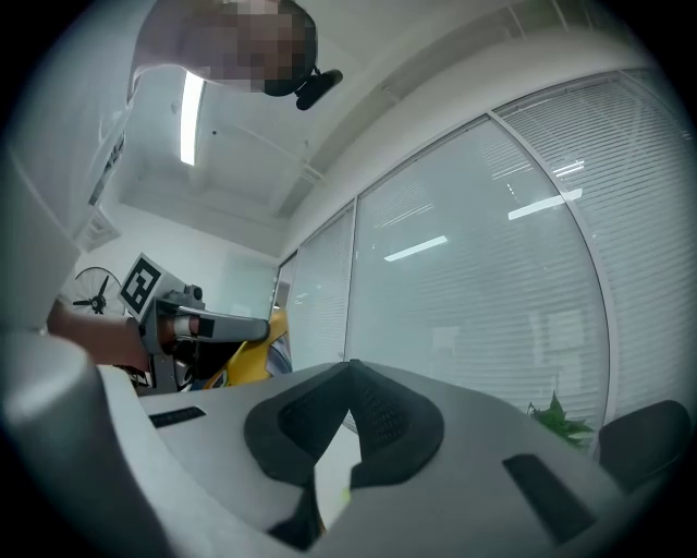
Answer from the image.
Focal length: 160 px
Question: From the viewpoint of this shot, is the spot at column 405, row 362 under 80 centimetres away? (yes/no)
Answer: Yes.

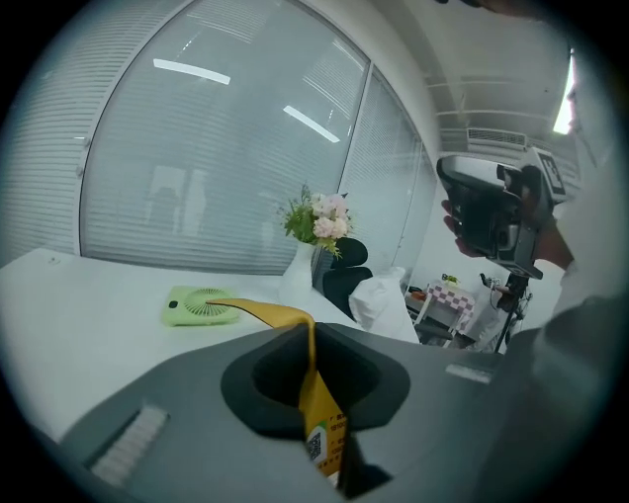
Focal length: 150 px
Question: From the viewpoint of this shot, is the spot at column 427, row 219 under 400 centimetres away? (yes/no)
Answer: Yes.

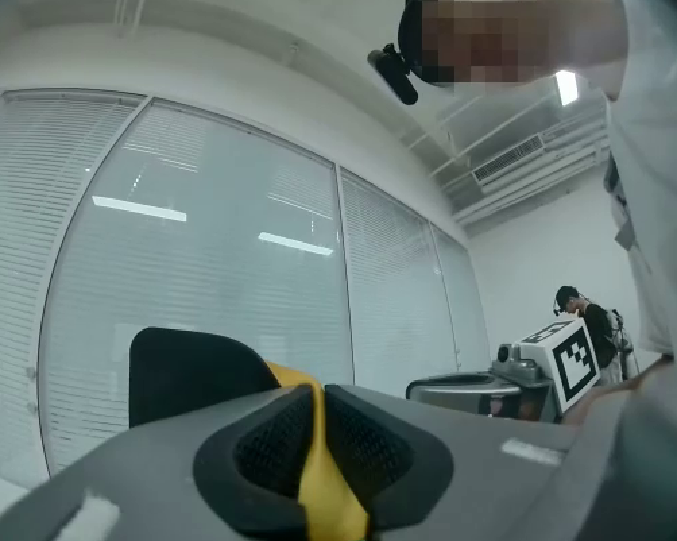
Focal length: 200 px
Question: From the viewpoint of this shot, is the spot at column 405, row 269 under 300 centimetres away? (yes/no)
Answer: Yes.

